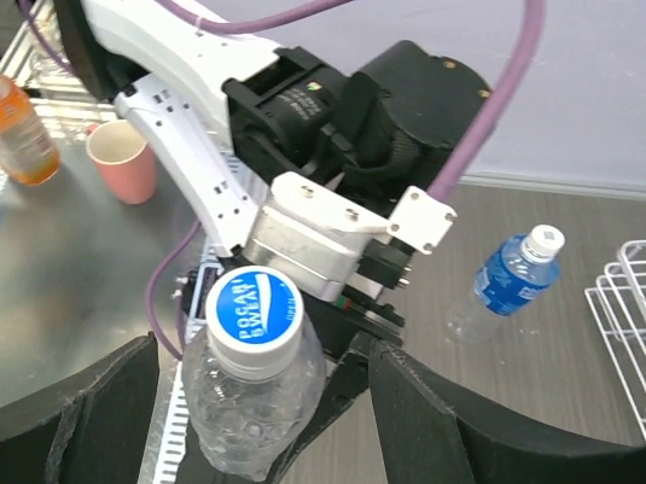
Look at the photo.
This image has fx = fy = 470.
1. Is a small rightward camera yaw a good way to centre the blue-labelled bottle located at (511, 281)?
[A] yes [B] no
A
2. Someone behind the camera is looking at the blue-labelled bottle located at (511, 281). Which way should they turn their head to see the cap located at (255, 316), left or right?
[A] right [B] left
B
